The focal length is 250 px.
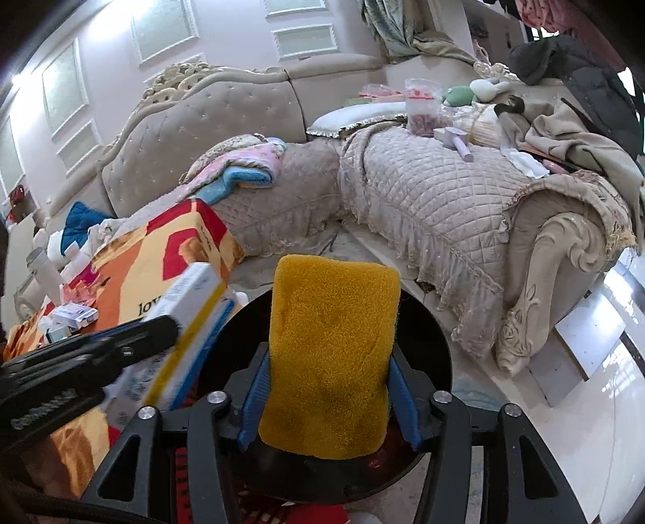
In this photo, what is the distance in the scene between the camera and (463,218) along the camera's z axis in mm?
501

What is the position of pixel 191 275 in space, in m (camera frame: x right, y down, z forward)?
(-0.088, -0.007, 0.149)

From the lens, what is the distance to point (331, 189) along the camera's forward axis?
3.606 ft

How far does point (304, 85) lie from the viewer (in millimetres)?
1296

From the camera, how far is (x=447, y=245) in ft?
1.902

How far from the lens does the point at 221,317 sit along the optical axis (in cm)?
16.4

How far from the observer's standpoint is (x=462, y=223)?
1.651 ft

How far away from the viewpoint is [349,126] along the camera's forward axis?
1.081m

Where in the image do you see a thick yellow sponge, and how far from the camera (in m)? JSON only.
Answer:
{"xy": [333, 355], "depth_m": 0.107}

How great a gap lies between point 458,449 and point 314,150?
4.120 ft

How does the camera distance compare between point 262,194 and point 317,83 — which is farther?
point 317,83

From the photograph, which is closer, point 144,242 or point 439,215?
point 144,242

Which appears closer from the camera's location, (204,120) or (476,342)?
(476,342)

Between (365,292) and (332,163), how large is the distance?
3.639ft

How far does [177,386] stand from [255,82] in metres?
1.804

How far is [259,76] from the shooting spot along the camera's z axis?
1.182 m

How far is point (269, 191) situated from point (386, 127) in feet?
2.212

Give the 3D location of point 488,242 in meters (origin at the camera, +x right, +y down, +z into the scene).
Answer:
(0.355, -0.094, 0.448)
